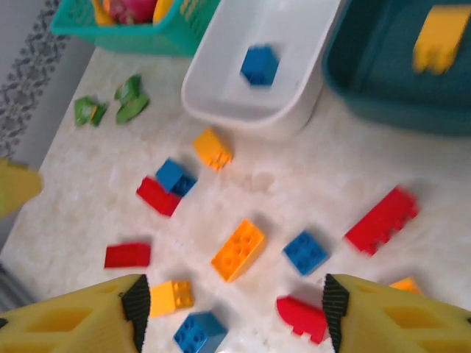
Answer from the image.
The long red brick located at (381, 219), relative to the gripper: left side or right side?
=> right
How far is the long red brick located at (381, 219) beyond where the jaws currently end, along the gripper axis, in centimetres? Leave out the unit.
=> 13.2
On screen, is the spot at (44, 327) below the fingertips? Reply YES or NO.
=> YES
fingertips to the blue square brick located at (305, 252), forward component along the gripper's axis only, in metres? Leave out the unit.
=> 0.147
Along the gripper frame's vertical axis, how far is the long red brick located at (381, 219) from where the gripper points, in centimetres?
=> 6.2 down
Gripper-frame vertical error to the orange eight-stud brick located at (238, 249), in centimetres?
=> 13.0 down
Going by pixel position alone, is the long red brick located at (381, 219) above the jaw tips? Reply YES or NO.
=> YES
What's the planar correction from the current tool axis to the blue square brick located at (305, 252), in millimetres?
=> 66 right / 109 down
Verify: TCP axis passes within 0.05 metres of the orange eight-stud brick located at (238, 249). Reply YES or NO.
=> NO
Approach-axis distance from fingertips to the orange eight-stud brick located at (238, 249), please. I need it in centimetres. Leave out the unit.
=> 17.8
